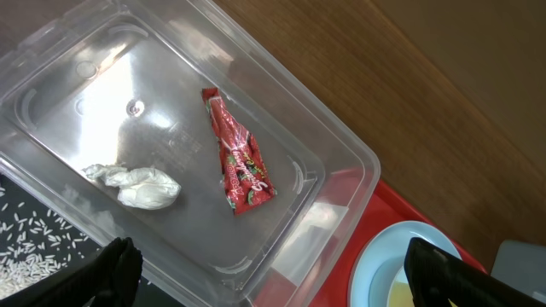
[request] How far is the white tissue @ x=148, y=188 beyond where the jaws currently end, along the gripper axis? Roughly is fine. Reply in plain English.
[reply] Looking down the gripper's axis, the fingertips are behind the white tissue @ x=148, y=188 by 14 cm.
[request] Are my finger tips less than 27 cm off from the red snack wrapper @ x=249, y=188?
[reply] Yes.
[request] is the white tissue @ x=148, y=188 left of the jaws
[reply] Yes.
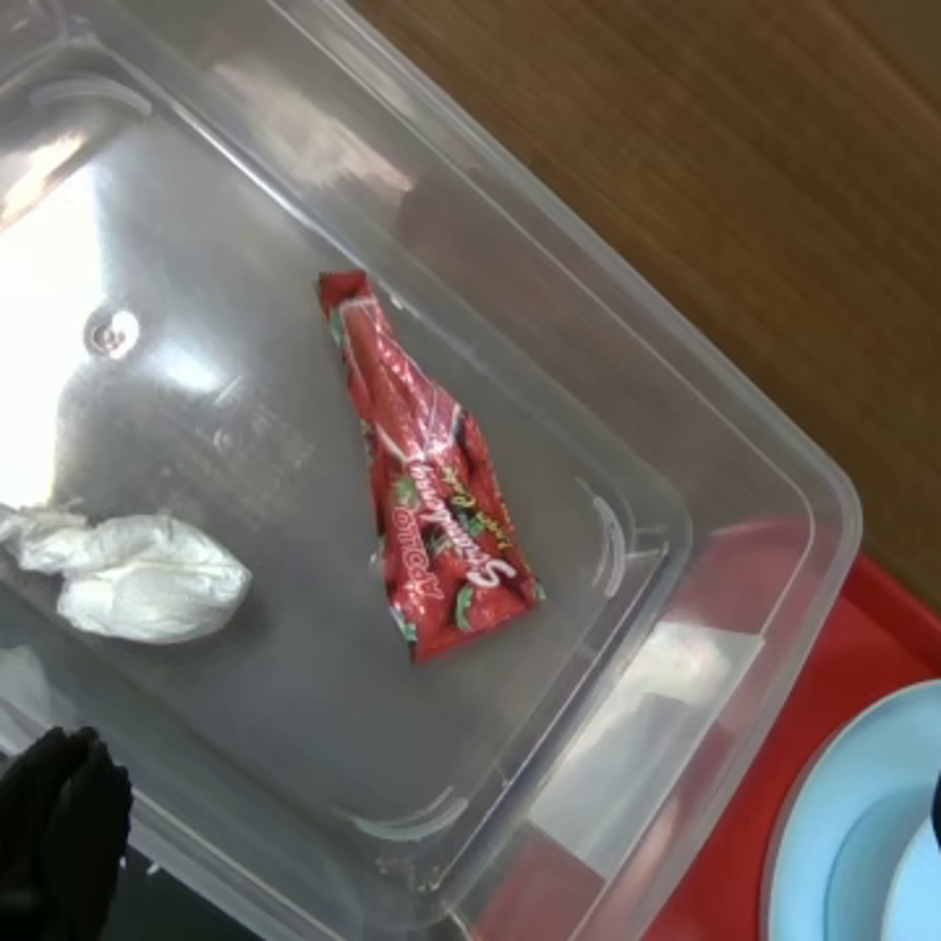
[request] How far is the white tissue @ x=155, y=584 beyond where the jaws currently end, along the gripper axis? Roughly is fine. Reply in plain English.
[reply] Looking down the gripper's axis, the fingertips are behind the white tissue @ x=155, y=584 by 14 cm.
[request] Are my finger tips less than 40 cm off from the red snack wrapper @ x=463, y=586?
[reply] Yes.
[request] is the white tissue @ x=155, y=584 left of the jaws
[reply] Yes.
